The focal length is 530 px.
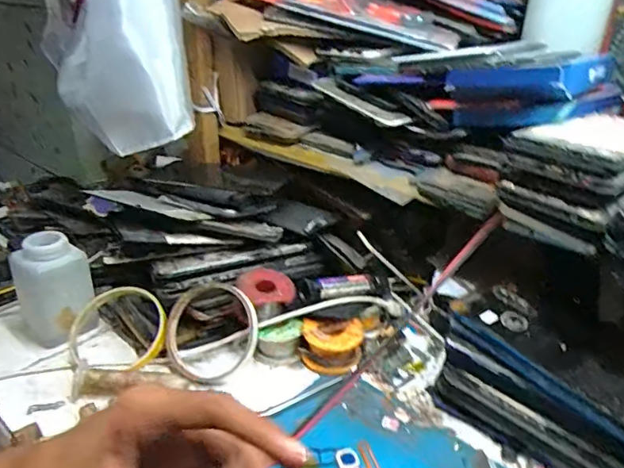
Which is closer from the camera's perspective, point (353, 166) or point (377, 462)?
point (377, 462)

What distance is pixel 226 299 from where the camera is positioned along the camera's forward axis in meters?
0.493

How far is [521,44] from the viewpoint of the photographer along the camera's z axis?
1.776ft

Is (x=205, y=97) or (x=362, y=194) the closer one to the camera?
(x=362, y=194)

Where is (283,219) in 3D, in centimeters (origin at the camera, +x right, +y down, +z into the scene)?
(-3.0, -1.5, 55.2)

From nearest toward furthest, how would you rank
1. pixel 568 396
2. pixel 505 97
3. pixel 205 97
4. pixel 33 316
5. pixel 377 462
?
pixel 568 396
pixel 377 462
pixel 505 97
pixel 33 316
pixel 205 97

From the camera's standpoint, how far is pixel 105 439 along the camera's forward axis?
0.230 m

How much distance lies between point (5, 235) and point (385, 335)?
0.513 meters

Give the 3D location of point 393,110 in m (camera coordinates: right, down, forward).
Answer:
(0.078, -0.118, 0.507)

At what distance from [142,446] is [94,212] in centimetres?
44.9

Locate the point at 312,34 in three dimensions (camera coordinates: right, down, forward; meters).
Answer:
(0.001, -0.208, 0.555)

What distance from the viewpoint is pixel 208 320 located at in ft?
1.601

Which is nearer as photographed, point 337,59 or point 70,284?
point 70,284

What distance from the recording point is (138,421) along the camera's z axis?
226mm

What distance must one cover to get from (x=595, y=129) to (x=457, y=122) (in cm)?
10.6

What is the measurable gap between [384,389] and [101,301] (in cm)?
27.1

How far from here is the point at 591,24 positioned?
22.34 inches

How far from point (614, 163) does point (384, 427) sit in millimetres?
248

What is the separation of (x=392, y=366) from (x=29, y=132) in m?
0.982

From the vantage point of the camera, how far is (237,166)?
64.3 centimetres

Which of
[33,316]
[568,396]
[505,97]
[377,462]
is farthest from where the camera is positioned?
[33,316]

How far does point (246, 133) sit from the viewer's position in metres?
0.625

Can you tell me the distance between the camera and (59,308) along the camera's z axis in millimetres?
499
